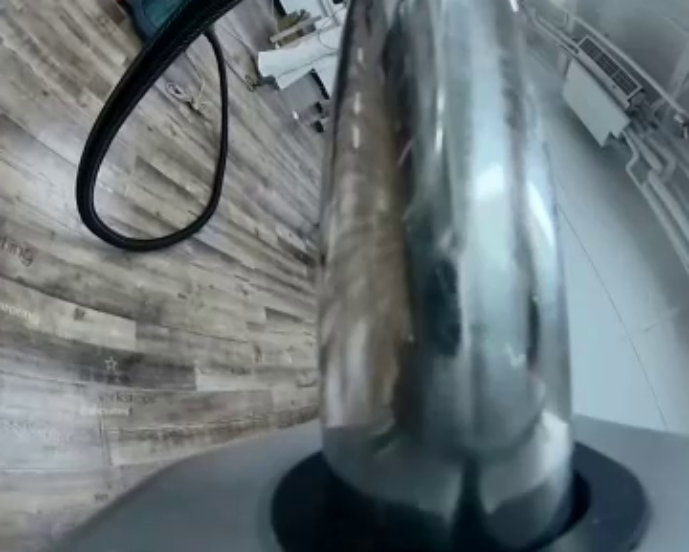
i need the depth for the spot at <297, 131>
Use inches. About 104.6 inches.
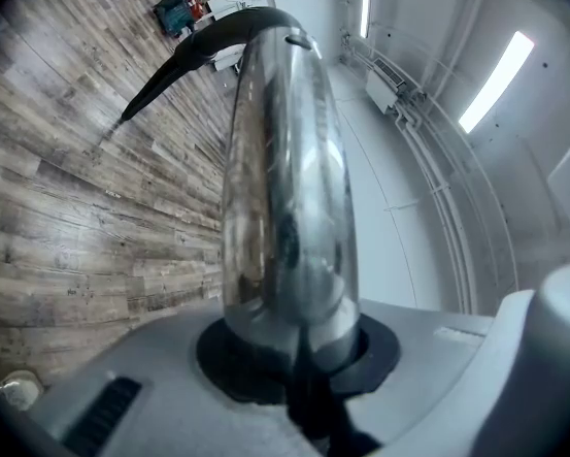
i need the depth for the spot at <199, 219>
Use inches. About 48.4 inches.
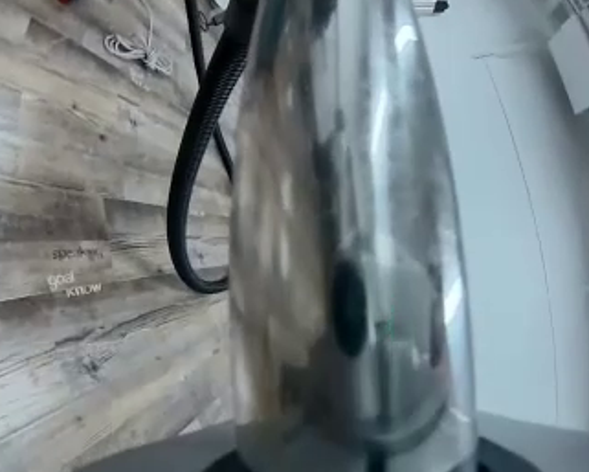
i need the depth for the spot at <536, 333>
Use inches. About 76.9 inches.
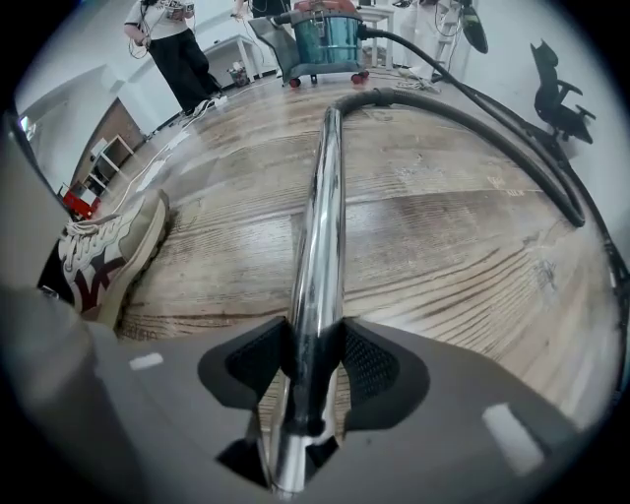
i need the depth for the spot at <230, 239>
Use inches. About 7.2 inches.
